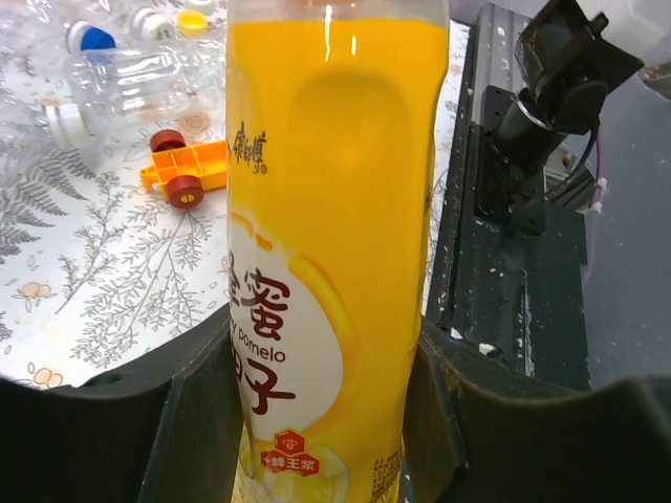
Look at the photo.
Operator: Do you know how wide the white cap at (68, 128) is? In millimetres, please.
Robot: Around 23 mm
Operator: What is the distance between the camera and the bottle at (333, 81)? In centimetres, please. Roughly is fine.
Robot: Around 7 cm
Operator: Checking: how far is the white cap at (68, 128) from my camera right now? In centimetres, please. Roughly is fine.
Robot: Around 29 cm
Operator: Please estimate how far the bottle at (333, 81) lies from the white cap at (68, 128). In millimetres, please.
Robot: Around 299 mm
